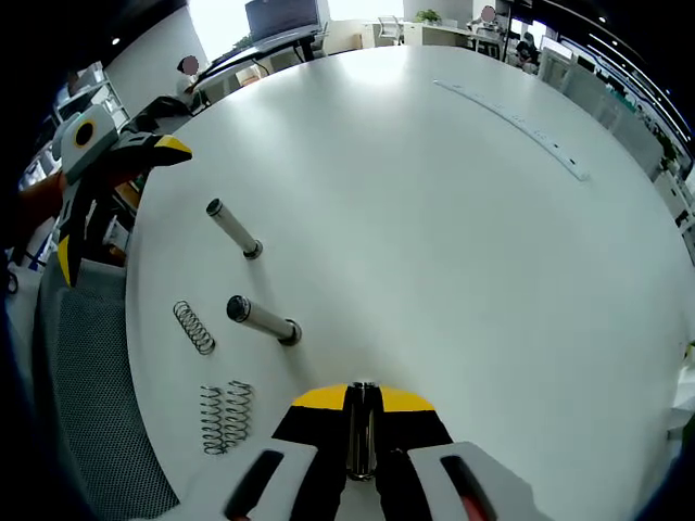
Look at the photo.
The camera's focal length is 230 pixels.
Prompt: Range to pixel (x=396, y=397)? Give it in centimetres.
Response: 9.2 centimetres.

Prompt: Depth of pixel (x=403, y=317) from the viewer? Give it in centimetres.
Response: 13.8 centimetres.

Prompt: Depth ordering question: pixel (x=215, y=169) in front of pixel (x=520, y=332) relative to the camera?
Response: No.

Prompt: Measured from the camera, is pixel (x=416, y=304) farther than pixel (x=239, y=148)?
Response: No.

